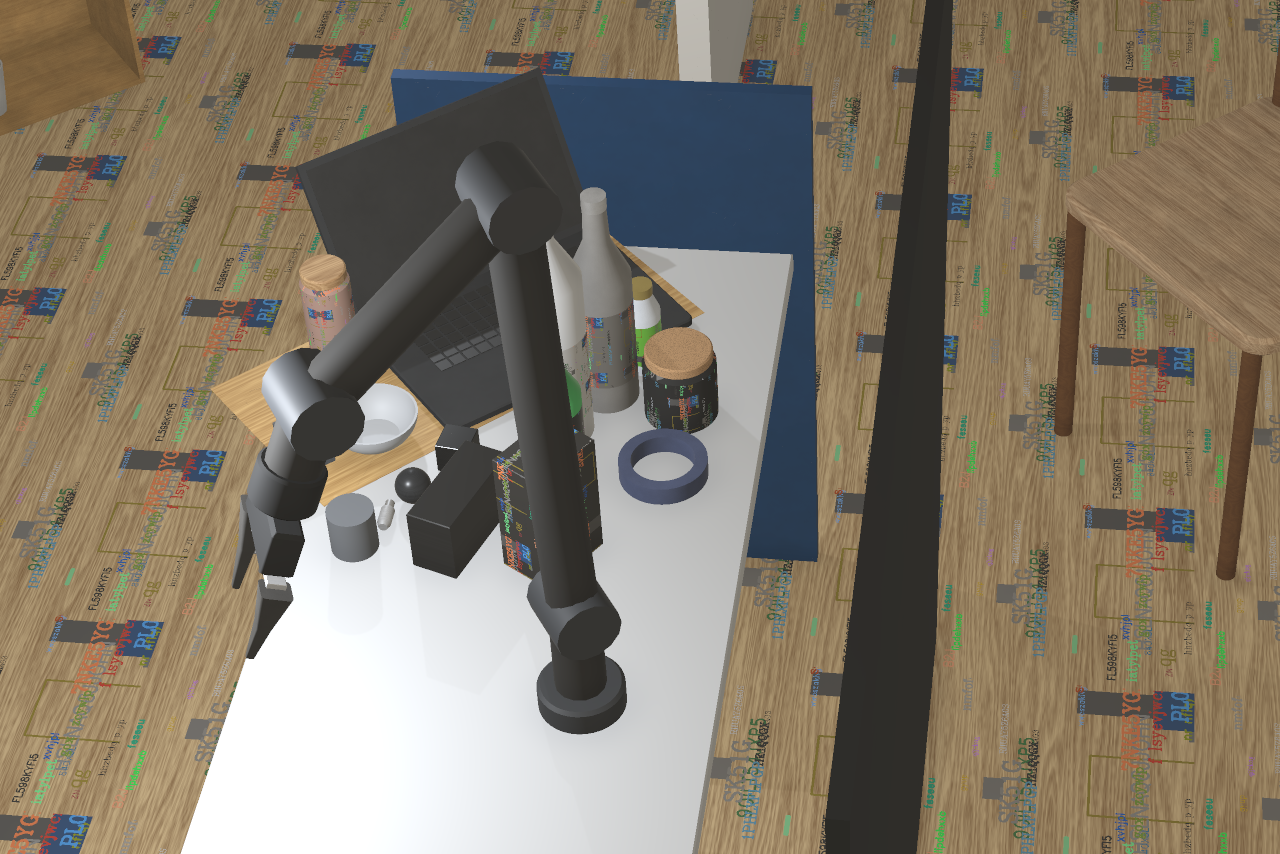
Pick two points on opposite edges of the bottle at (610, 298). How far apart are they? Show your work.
True span: about 5.8 cm
Opposite edges: (584, 302), (632, 296)
Apparent span = sqrt((632 - 584)^2 + (302 - 296)^2) = 48 px
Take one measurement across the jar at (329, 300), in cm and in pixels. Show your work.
True span: about 5.9 cm
Opposite edges: (303, 305), (352, 297)
Apparent span = sqrt((352 - 303)^2 + (305 - 297)^2) = 50 px
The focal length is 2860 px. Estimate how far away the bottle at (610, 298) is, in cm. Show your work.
Depth = focal length * true span / apparent span = 2860 * 5.8 / 48 = 345.6 cm
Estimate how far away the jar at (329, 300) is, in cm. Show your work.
Depth = focal length * true span / apparent span = 2860 * 5.9 / 50 = 337.5 cm
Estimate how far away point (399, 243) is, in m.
3.59
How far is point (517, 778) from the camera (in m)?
3.02
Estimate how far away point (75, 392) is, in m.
4.60
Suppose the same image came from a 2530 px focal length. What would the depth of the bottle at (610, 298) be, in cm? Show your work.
Depth = focal length * true span / apparent span = 2530 * 5.8 / 48 = 305.7 cm
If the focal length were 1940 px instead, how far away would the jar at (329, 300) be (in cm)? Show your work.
Depth = focal length * true span / apparent span = 1940 * 5.9 / 50 = 228.9 cm
